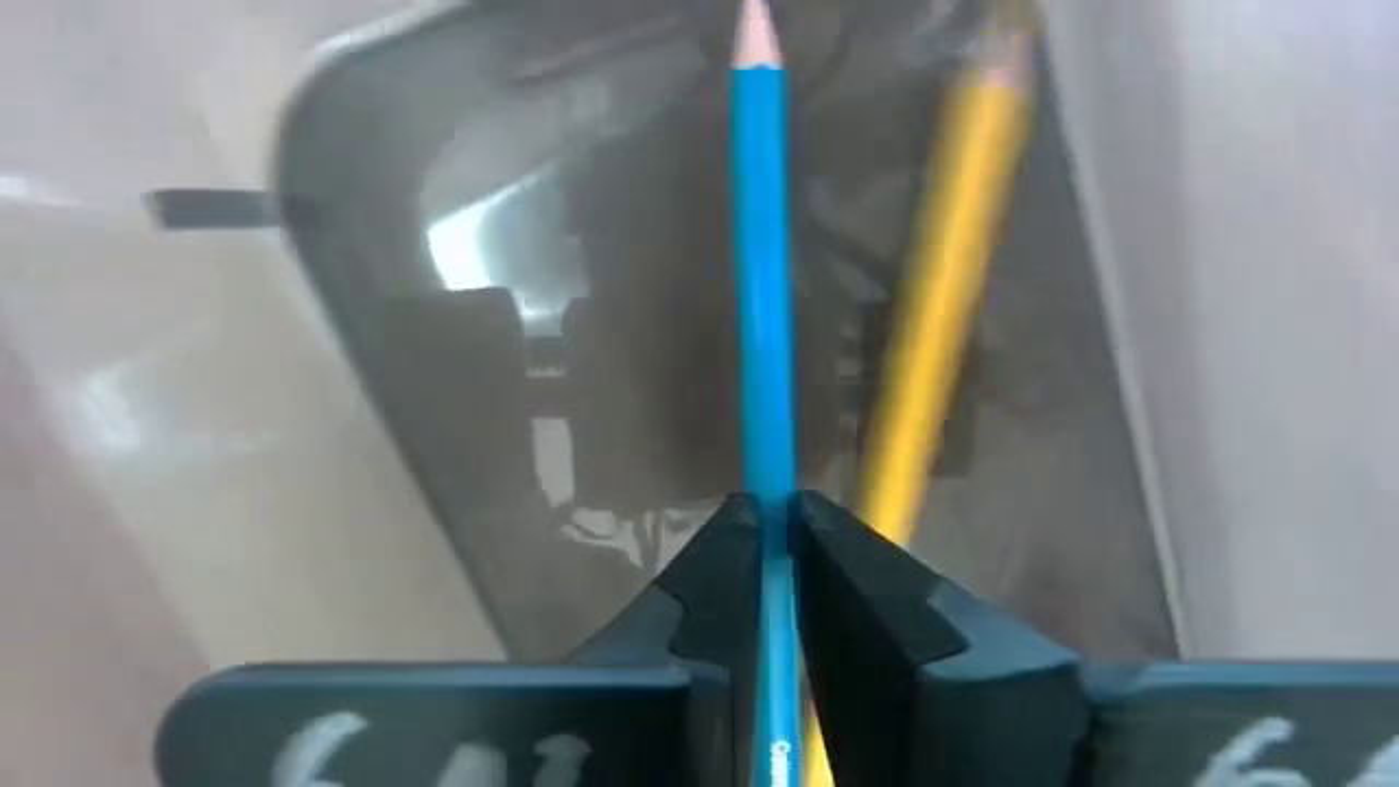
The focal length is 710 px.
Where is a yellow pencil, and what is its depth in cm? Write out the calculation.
Pixel: (993, 95)
Edges: (912, 261), (984, 281)
Size in the image = sqrt((984 - 912)**2 + (281 - 261)**2) = 75 px
Actual size ~ 1.3 cm
Distance from the camera = focal length * actual size / size in the image = 710 * 1.3 / 75 = 12.3 cm
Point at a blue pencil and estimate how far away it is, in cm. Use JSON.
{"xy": [759, 79], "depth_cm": 9.7}
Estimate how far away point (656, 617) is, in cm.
6.6
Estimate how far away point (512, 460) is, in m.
0.126
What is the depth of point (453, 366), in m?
0.121
